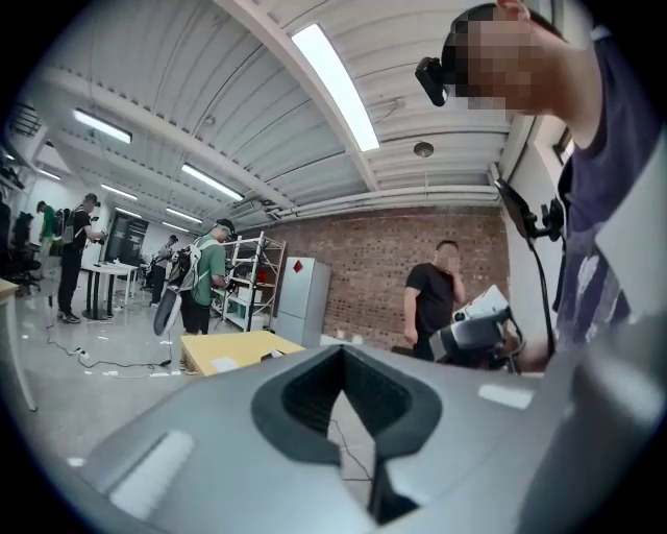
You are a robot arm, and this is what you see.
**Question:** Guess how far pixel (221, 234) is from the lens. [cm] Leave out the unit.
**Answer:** 134

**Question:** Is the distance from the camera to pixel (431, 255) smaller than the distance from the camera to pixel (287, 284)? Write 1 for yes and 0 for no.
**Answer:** 1

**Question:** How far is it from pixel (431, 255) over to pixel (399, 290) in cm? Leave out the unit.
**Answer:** 64

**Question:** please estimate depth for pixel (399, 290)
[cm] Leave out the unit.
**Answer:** 201

